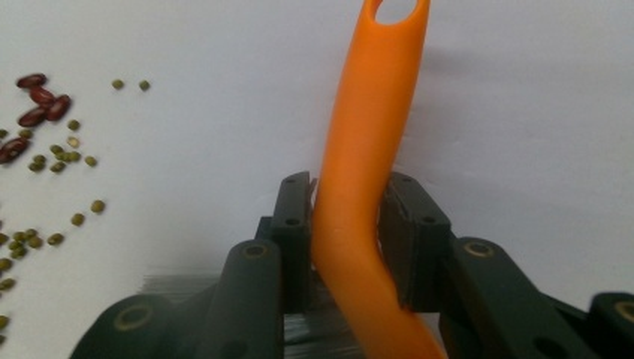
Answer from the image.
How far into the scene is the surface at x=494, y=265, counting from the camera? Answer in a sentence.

It's roughly 6.3 cm from the lens.

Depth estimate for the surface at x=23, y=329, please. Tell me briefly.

Looks like 12.2 cm.

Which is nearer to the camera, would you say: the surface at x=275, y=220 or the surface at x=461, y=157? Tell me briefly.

The surface at x=275, y=220, I think.

